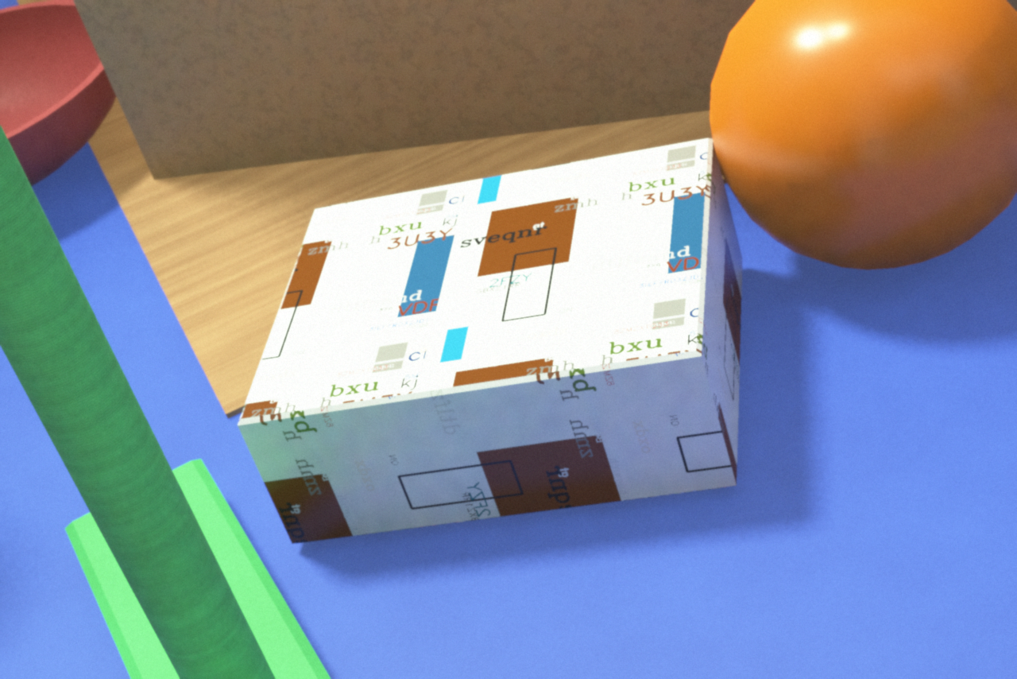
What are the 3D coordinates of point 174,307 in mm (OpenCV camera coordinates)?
(-80, -8, 445)

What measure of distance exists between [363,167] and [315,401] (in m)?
0.146

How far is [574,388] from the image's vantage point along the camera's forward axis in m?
0.328

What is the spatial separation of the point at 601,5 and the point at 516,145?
43 millimetres

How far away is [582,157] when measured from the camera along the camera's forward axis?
1.473 ft

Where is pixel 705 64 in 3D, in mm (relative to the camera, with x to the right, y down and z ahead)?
(47, -65, 443)

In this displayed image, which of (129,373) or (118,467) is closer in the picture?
(118,467)

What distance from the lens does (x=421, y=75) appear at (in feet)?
1.517

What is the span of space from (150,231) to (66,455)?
0.218 m

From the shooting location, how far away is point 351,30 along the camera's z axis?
459 mm

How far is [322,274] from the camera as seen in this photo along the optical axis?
1.233ft

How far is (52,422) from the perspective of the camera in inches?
10.40

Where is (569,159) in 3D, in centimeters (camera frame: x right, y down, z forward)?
(1.5, -4.3, 45.0)

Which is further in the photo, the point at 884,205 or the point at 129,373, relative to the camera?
the point at 129,373

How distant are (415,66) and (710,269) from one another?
140 mm

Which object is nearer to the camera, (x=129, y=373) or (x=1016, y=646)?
(x=1016, y=646)

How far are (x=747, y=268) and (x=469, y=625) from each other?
10.9cm

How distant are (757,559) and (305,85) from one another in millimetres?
204

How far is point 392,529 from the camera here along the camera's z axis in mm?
354

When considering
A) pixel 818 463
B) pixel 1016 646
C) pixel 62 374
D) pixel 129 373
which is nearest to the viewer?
pixel 62 374

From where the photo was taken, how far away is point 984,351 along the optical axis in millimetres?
352

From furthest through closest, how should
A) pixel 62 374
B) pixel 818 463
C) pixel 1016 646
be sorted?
1. pixel 818 463
2. pixel 1016 646
3. pixel 62 374

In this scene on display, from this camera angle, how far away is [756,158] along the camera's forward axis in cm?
35.8
